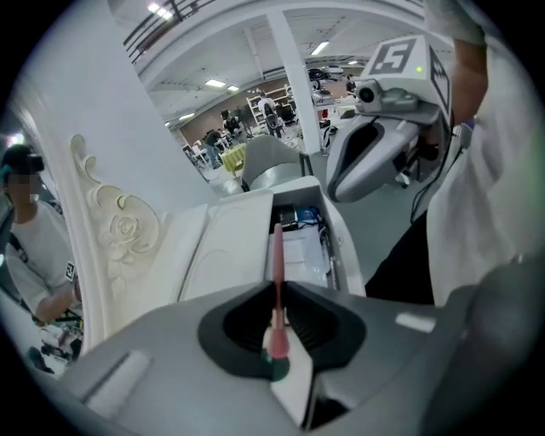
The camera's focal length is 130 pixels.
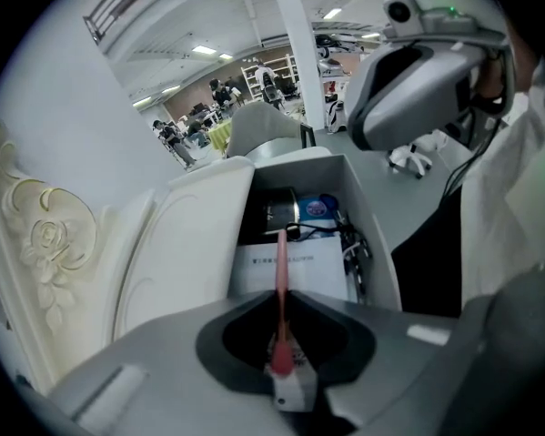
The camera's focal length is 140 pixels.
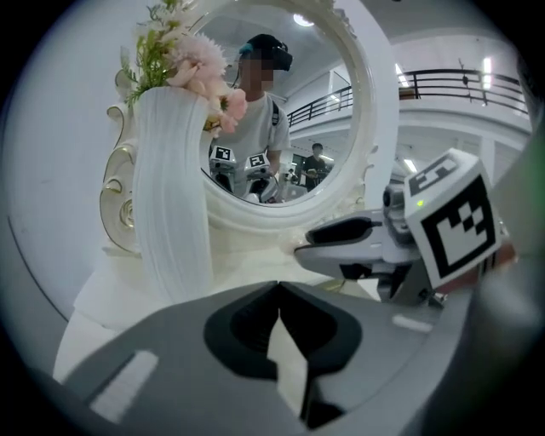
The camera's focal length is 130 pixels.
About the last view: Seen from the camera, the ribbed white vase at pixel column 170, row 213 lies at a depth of 10 centimetres.
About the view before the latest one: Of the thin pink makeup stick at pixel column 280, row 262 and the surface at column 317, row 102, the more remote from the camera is the surface at column 317, row 102.
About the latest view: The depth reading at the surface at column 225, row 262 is 22 centimetres.
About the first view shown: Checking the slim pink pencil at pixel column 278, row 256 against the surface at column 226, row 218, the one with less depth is the slim pink pencil at pixel column 278, row 256.
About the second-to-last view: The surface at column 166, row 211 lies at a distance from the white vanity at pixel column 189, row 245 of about 9 centimetres.
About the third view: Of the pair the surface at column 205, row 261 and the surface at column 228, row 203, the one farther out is the surface at column 228, row 203.
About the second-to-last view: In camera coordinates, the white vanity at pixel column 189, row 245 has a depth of 11 centimetres.
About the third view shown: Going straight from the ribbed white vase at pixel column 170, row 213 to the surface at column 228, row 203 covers 11 centimetres.
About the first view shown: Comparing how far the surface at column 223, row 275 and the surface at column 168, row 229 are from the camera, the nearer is the surface at column 223, row 275.
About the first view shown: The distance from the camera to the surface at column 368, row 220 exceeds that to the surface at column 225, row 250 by 84 centimetres.
